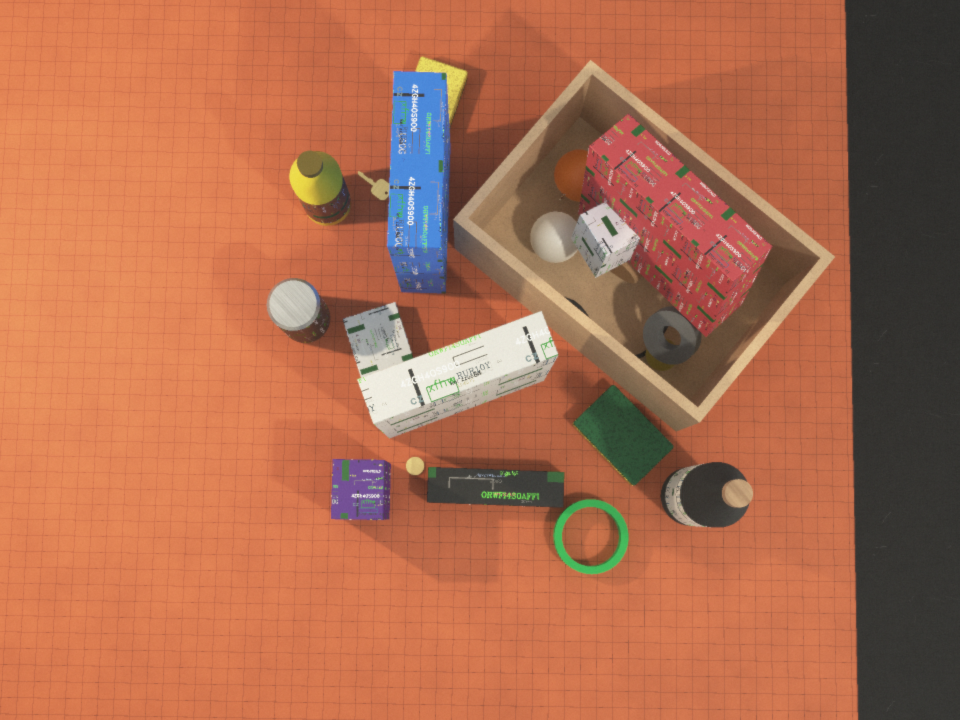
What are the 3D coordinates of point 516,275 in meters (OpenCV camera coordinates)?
(0.044, -0.102, 1.517)

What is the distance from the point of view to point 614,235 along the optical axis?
4.899 feet

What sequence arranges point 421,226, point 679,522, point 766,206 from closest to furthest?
point 421,226
point 766,206
point 679,522

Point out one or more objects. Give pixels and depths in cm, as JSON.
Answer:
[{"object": "box", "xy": [495, 487], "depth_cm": 159.5}]

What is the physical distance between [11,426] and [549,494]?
708mm

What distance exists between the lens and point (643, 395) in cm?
159.0

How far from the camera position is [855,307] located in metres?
2.364

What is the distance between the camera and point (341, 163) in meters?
1.684

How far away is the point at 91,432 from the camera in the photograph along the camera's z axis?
1.638 metres

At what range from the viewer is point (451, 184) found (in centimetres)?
168.2

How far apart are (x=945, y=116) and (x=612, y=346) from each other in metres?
1.267

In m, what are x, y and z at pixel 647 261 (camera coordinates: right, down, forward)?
(0.204, -0.120, 1.526)

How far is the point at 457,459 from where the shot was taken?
5.374 ft

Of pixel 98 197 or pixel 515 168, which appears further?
pixel 98 197

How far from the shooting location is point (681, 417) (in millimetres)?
1532

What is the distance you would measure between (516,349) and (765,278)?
458mm

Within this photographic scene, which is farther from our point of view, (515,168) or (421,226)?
(515,168)

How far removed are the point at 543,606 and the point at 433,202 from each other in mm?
562
